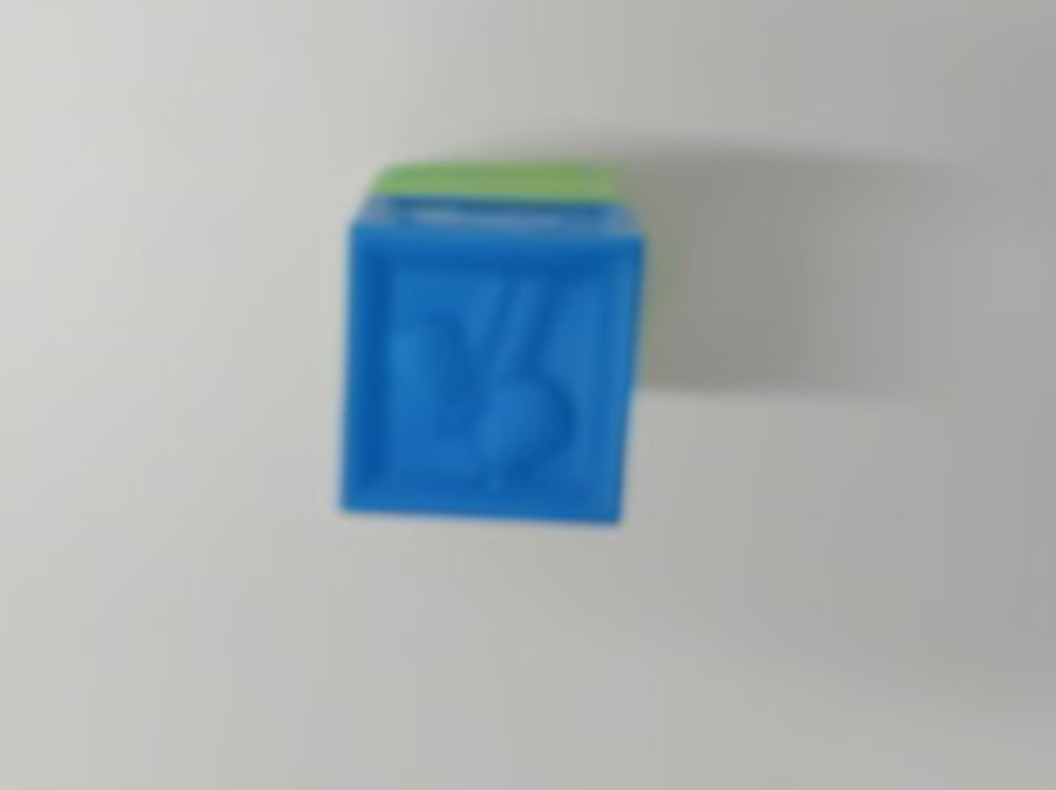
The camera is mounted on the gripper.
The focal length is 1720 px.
How far should the jaws open to grab the blue cube?
2.1 inches
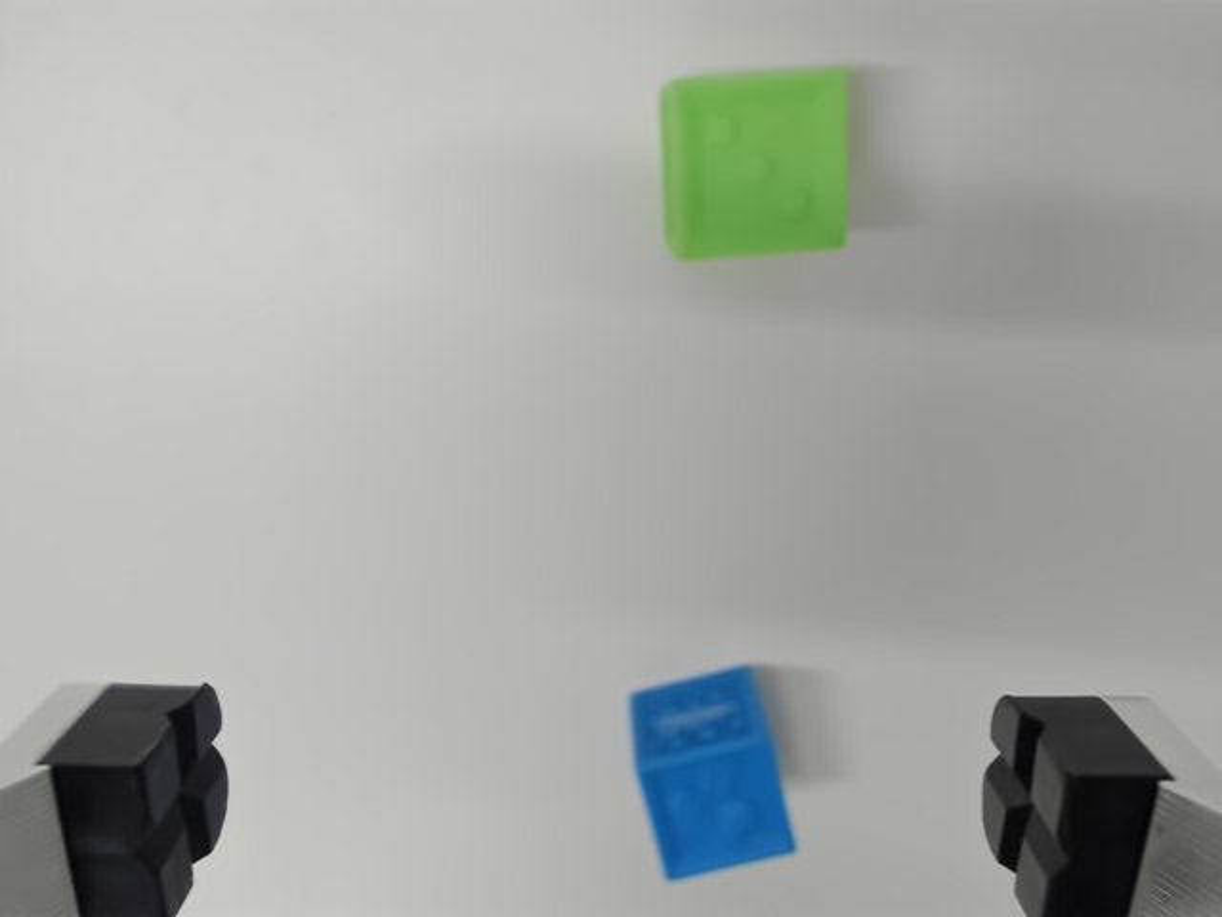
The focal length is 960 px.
How far should the jaws open to grab the green cube seen at column 753, row 142?
2.3 inches
